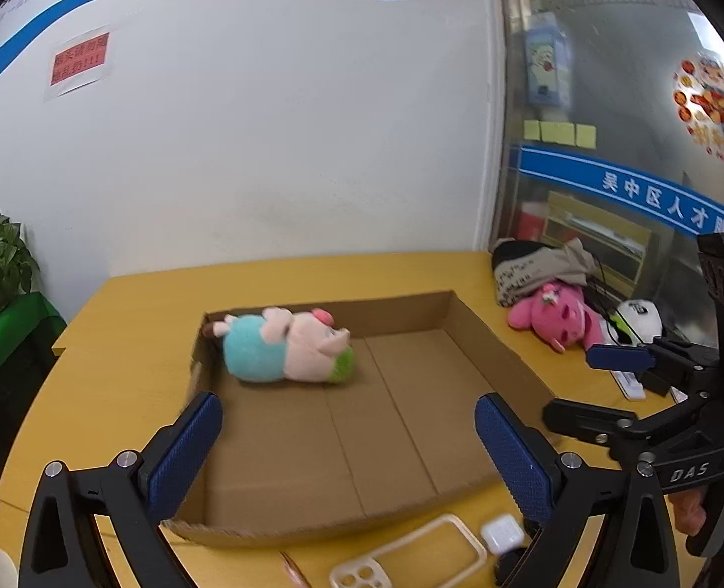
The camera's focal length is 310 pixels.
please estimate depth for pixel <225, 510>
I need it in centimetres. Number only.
23.9
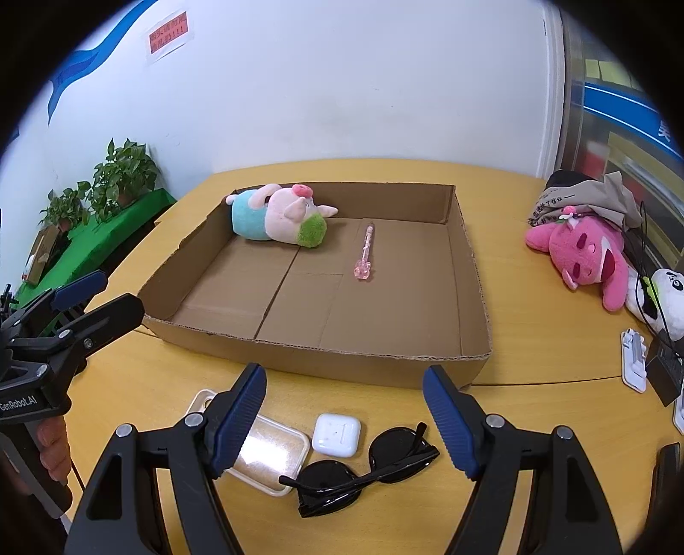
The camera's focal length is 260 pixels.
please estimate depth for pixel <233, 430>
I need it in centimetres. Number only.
7.6
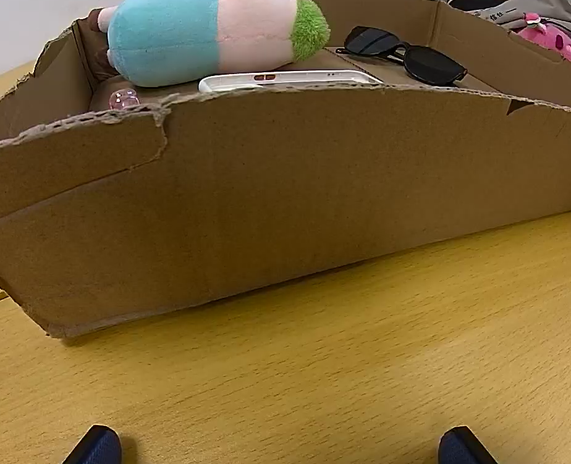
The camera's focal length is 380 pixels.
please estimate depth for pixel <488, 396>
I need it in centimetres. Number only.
11.4
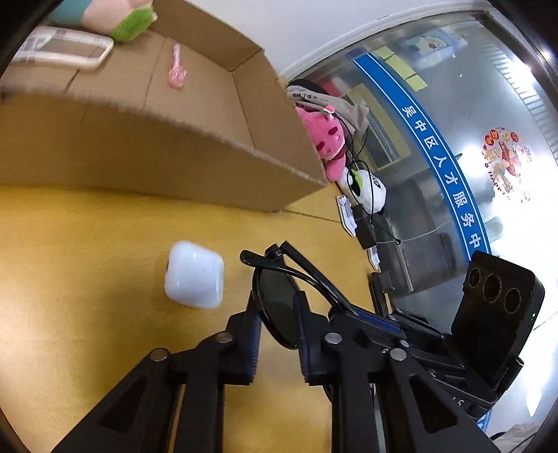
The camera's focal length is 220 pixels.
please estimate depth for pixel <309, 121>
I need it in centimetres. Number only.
45.6
